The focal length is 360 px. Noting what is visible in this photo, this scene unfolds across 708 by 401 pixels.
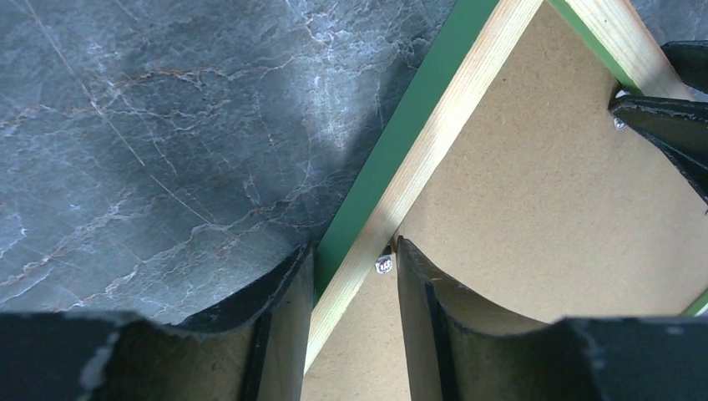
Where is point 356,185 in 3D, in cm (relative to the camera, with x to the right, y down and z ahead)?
(-0.2, -0.6, 14.2)

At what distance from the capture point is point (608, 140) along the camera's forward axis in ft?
0.59

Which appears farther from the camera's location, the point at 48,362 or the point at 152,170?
the point at 152,170

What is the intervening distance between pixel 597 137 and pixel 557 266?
8.5cm

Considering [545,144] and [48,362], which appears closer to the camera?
[48,362]

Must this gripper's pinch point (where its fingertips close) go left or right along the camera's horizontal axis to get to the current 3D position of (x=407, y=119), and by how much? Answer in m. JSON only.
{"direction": "right", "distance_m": 0.019}

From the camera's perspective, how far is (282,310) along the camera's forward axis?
0.272 feet

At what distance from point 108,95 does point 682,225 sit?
0.35m

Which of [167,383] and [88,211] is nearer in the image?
[167,383]

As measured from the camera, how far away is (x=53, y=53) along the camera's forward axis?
0.291 ft

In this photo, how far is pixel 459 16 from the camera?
0.12 m

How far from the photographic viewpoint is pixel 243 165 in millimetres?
122

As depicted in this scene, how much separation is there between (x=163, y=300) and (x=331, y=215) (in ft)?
0.24

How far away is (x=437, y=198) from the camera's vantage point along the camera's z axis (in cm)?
15.4

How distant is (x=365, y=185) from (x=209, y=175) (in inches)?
2.16

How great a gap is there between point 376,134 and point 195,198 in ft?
0.22

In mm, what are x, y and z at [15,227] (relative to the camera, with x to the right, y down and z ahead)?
(-101, 7, 105)

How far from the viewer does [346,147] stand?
0.13m

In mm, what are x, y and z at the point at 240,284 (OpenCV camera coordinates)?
(-49, 33, 147)

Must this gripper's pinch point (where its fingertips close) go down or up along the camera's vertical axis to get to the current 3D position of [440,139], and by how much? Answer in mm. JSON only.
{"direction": "up", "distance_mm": 40}

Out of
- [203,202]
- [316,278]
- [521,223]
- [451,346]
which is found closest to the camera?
[451,346]

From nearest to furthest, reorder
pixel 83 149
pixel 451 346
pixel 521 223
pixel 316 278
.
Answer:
pixel 451 346 → pixel 83 149 → pixel 316 278 → pixel 521 223

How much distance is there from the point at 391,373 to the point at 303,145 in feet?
0.51

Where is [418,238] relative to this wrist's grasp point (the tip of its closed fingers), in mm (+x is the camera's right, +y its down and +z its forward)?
(28, -2, 13)

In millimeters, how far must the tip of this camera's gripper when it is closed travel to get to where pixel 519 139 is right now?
84

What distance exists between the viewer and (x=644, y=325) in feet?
0.11

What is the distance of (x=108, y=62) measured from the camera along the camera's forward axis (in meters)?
0.09
